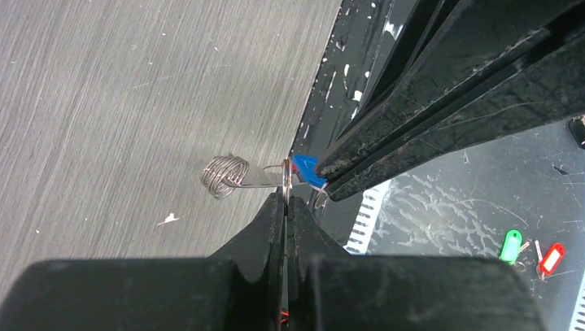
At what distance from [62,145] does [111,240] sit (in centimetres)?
10.9

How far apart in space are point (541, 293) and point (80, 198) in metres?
0.593

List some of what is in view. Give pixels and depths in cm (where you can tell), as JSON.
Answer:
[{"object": "blue-tagged key", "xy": [304, 170]}, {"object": "counter", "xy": [107, 83], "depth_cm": 35.9}, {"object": "keyring", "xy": [225, 175]}, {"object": "spare red tag", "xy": [551, 258], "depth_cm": 48.6}, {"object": "green tag", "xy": [510, 245], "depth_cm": 46.9}]

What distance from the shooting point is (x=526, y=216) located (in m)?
0.480

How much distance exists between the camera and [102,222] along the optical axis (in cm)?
36.1

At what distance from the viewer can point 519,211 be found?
18.77 inches

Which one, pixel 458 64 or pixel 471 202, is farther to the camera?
pixel 471 202

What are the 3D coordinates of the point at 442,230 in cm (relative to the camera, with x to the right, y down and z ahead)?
(19.1, 8.3, 45.0)

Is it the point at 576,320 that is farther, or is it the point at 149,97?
the point at 576,320

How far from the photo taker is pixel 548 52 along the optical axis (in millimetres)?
68

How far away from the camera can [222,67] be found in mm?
386

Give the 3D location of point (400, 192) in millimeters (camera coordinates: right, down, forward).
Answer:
(133, 33, 435)

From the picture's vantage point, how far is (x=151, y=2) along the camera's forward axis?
367 millimetres

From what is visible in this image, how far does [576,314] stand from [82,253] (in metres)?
0.648

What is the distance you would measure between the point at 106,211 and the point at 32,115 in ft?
0.392

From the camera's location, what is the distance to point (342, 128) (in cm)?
41.9

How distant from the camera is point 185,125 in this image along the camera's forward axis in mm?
378

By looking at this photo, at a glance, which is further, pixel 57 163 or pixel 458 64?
pixel 57 163
